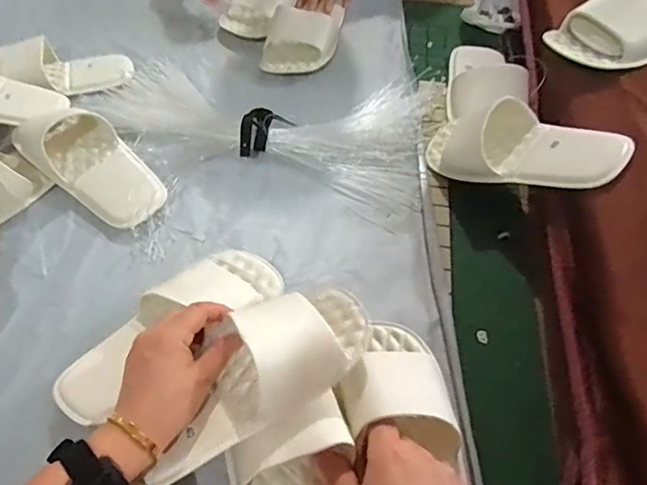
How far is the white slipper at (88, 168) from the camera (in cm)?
59.7
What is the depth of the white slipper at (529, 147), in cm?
57.7
